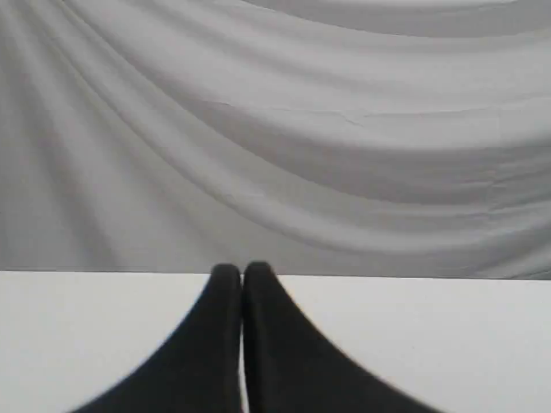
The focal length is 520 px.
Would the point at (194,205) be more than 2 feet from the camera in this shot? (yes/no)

Yes.

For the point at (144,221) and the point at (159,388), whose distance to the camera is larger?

point at (144,221)

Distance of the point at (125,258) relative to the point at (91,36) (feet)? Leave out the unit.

1.8

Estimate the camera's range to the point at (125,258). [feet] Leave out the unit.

4.3

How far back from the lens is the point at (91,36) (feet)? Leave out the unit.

3.8

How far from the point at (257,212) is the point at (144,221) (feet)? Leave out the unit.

0.9

